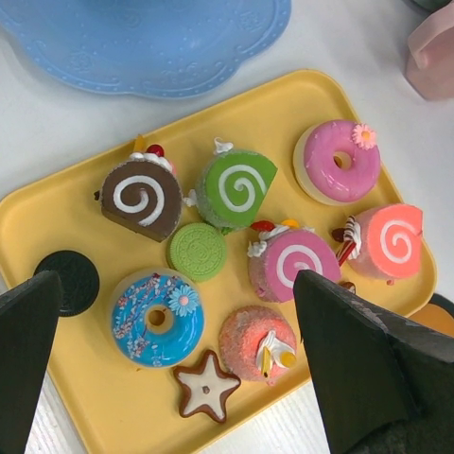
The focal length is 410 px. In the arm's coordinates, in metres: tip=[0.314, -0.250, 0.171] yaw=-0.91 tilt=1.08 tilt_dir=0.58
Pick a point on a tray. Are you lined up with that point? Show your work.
Tray: pixel (118, 396)
Where the gripper would land, going straight down: (149, 292)
Error right in the picture ≈ -0.018 m
Error up in the picture ≈ -0.072 m
Picture right, in the arm's axes = (cos(yaw), sin(yaw)) = (cos(-0.91), sin(-0.91)) = (0.614, -0.790)
Picture up, in the arm's axes = (-sin(yaw), cos(yaw)) = (0.790, 0.614)
Move = error right * picture right + error up * picture up = -0.018 * (0.614, -0.790) + (-0.072) * (0.790, 0.614) = (-0.068, -0.030) m
Target = tip + move = (0.314, -0.250) + (-0.068, -0.030) = (0.246, -0.280) m
Length of the move = sqrt((-0.068)^2 + (-0.030)^2) = 0.074 m
Lined up (within 0.02 m)? 0.074 >= 0.02, so no
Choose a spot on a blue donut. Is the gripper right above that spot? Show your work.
Blue donut: pixel (154, 344)
Where the gripper would land, going straight down: (149, 292)
Error right in the picture ≈ 0.004 m
Error up in the picture ≈ -0.034 m
Picture right, in the arm's axes = (cos(yaw), sin(yaw)) = (cos(-0.91), sin(-0.91)) = (0.614, -0.790)
Picture up, in the arm's axes = (-sin(yaw), cos(yaw)) = (0.790, 0.614)
Move = error right * picture right + error up * picture up = 0.004 * (0.614, -0.790) + (-0.034) * (0.790, 0.614) = (-0.024, -0.024) m
Target = tip + move = (0.314, -0.250) + (-0.024, -0.024) = (0.290, -0.274) m
Length of the move = sqrt((-0.024)^2 + (-0.024)^2) = 0.034 m
Lined up (within 0.02 m)? 0.034 >= 0.02, so no
